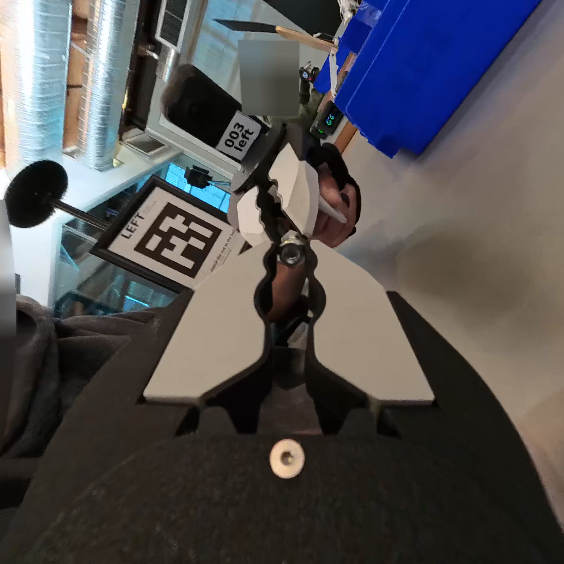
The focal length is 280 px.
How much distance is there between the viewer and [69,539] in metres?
0.044

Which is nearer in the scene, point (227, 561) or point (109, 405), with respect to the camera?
point (227, 561)

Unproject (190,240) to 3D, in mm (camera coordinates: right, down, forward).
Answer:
(-225, -106, 697)

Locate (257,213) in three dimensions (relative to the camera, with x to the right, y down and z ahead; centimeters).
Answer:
(-1.7, -4.8, 19.2)

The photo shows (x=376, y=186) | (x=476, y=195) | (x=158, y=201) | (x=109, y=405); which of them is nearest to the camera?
(x=109, y=405)

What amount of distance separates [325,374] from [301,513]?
2.9 centimetres

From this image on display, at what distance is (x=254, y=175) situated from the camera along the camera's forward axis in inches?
9.10

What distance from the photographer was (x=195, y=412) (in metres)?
0.064

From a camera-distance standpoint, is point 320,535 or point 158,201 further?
point 158,201

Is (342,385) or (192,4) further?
(192,4)

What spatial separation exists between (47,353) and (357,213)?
0.401 metres

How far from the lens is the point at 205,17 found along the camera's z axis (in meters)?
3.911

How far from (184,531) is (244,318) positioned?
0.159ft

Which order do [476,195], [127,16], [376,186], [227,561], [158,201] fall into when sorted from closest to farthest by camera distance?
[227,561]
[476,195]
[376,186]
[158,201]
[127,16]

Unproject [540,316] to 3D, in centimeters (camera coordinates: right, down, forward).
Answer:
(12.4, 1.6, 13.1)

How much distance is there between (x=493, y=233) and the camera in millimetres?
174

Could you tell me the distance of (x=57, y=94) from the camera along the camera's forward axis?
249.0cm

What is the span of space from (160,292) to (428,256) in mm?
4481

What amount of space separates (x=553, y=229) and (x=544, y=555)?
0.157 metres

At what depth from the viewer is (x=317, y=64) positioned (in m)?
3.868

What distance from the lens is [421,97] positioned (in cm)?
27.0

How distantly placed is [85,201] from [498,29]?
3755 millimetres

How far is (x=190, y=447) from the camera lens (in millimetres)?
53
